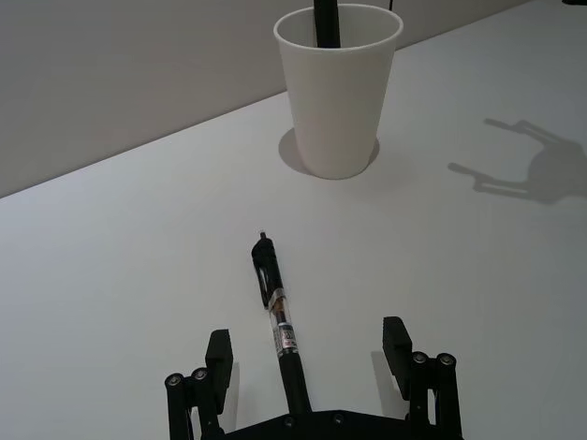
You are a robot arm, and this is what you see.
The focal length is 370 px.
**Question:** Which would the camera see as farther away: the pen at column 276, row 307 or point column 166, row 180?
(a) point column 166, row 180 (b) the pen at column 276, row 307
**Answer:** a

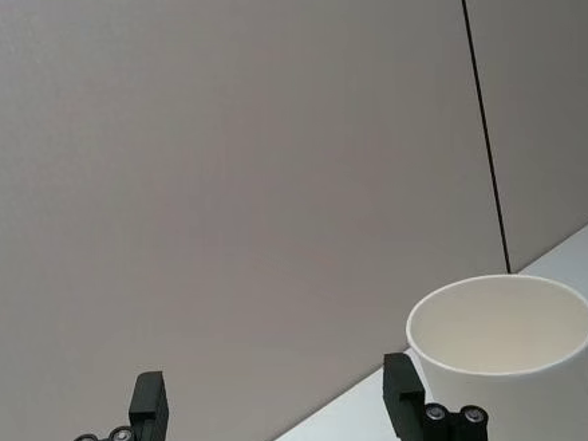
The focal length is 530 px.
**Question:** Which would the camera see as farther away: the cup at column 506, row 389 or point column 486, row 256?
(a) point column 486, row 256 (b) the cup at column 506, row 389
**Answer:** a

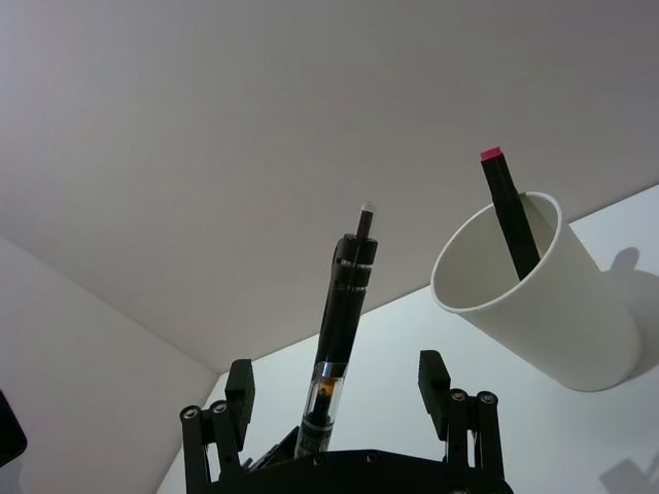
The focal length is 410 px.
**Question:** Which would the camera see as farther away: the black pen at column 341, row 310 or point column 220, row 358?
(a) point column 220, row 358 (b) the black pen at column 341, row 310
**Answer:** a

